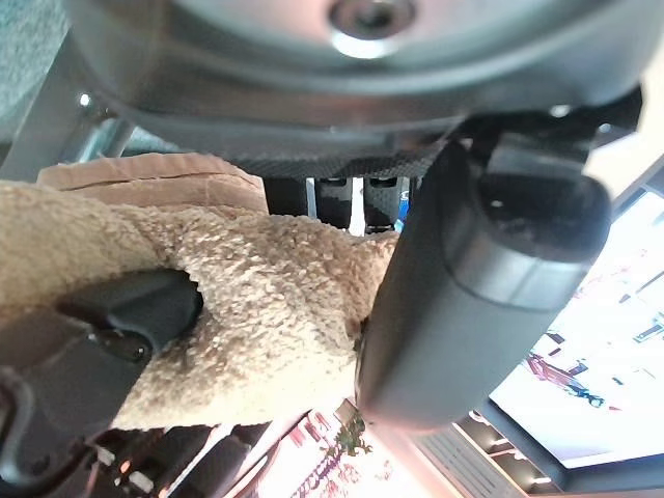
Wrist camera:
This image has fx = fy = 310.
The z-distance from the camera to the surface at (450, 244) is 6.1 centimeters.
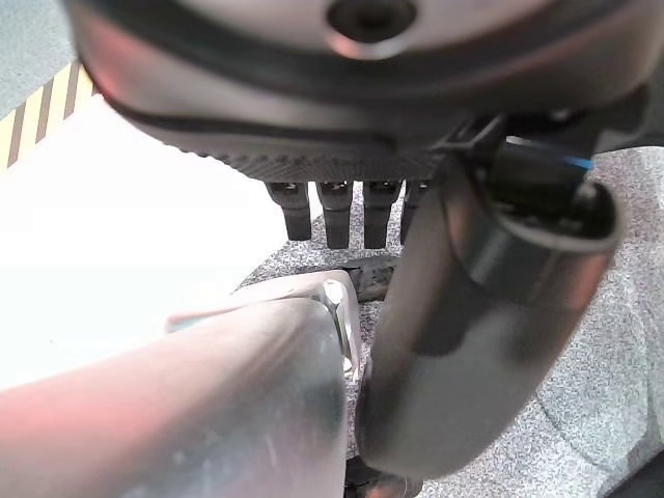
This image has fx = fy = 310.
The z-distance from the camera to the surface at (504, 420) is 8.6 centimeters.
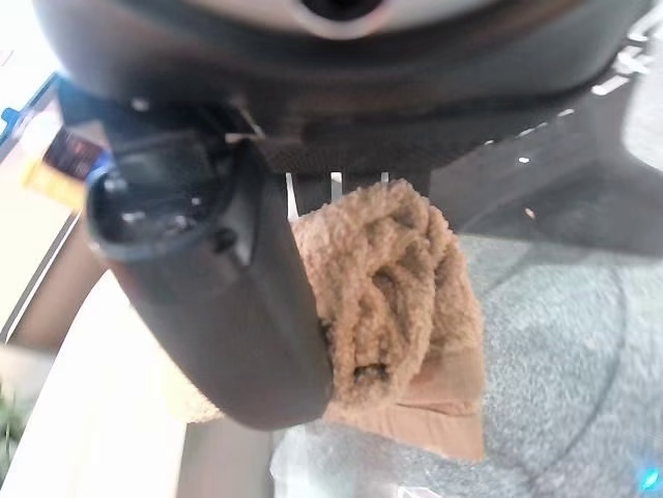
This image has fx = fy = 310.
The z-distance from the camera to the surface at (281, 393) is 7.4 centimeters.
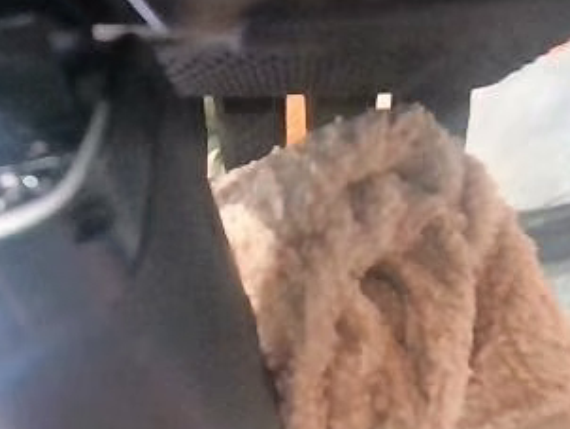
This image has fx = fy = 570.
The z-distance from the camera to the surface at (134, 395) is 6.3 centimeters.
